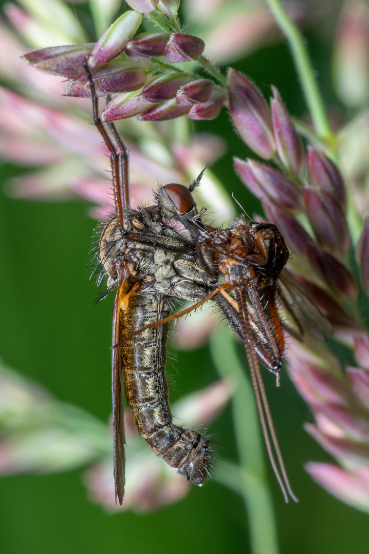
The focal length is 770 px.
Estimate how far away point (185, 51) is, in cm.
2.8
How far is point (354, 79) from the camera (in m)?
0.047
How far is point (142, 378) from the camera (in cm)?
4.1
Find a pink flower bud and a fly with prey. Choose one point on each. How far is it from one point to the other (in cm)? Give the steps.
Pink flower bud: pixel (250, 115), depth ~ 3.2 cm
Fly with prey: pixel (194, 278), depth ~ 3.9 cm
Difference across the image ~ 0.7 cm
Depth difference = 3.9 - 3.2 = 0.7 cm
Total distance = sqrt(difference across the image**2 + depth difference**2) = sqrt(0.7**2 + 0.7**2) = 1.0 cm
